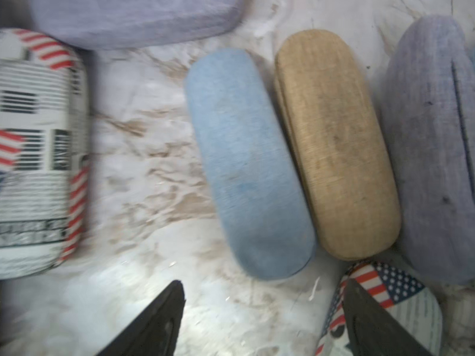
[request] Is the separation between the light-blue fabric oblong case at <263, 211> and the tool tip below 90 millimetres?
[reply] Yes.
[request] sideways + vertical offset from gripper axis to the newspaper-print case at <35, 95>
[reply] 15.9 centimetres left, 7.4 centimetres up.
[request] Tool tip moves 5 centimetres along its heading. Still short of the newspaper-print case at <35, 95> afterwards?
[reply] Yes.
